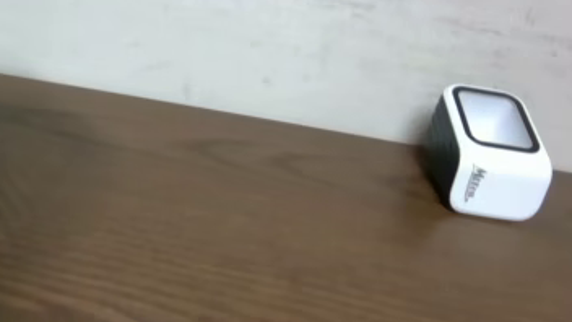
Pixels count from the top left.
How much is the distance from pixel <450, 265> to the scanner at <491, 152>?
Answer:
0.122 metres.
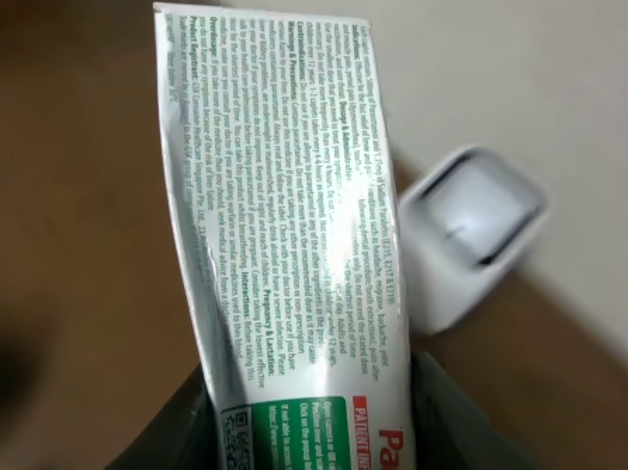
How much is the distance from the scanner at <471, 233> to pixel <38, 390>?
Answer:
0.286 metres.
